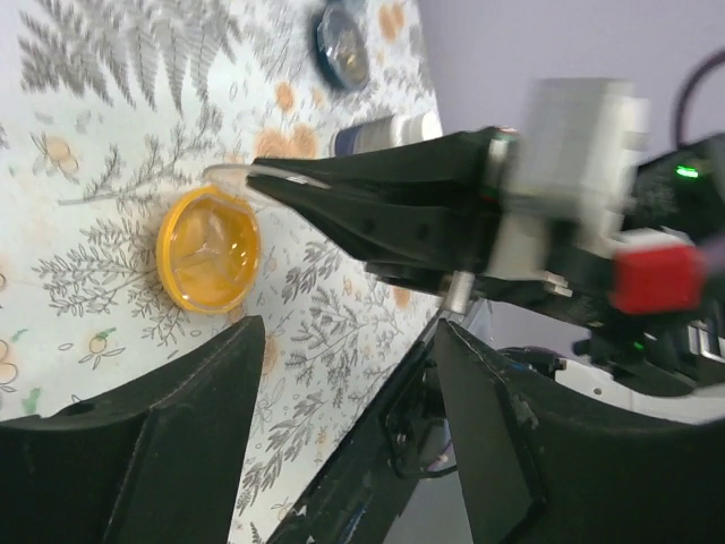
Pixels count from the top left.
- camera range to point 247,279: 27 cm
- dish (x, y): 210,248
